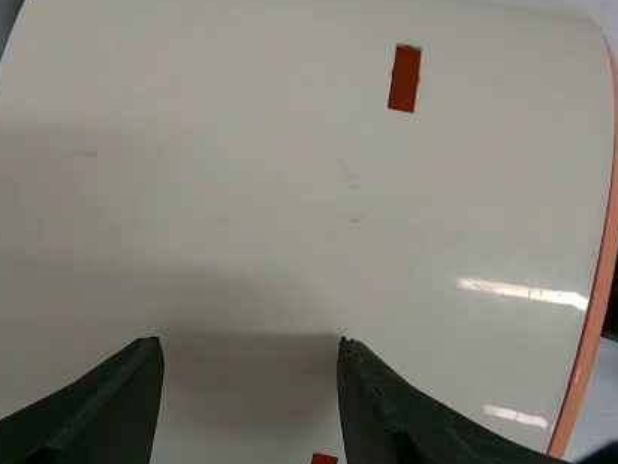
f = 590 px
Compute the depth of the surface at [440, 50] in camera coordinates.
Roughly 16.1 cm.
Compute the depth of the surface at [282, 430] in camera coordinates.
Roughly 15.3 cm.
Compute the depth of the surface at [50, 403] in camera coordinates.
Roughly 9.5 cm.
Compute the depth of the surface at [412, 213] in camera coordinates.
Roughly 14.8 cm.
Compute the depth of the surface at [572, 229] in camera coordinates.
Roughly 15.0 cm.
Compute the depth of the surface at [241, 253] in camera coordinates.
Roughly 14.6 cm.
